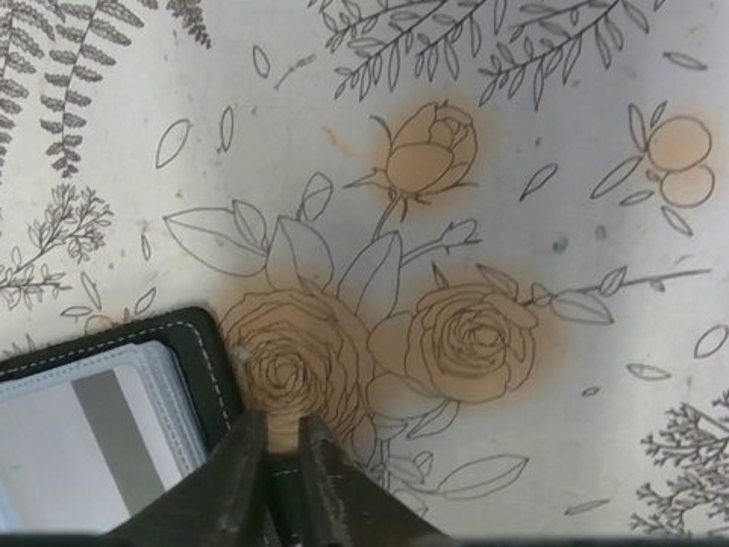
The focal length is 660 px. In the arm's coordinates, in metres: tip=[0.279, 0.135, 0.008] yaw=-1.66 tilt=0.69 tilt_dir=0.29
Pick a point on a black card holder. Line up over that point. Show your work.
Black card holder: pixel (182, 329)
Where the gripper would land: (288, 421)
Gap right in the image ≈ -0.023 m
Gap up in the image ≈ 0.022 m
Image right, in the arm's axes = (cos(yaw), sin(yaw)) = (cos(-1.66), sin(-1.66)) = (-0.089, -0.996)
Image up, in the arm's axes = (-sin(yaw), cos(yaw)) = (0.996, -0.089)
Move = gap right * image right + gap up * image up = -0.023 * (-0.089, -0.996) + 0.022 * (0.996, -0.089) = (0.024, 0.021) m
New position = tip + move = (0.279, 0.135) + (0.024, 0.021) = (0.303, 0.156) m
Distance to move = sqrt(0.024^2 + 0.021^2) = 0.032 m
Already lined up (within 0.02 m)? 0.032 >= 0.02, so no
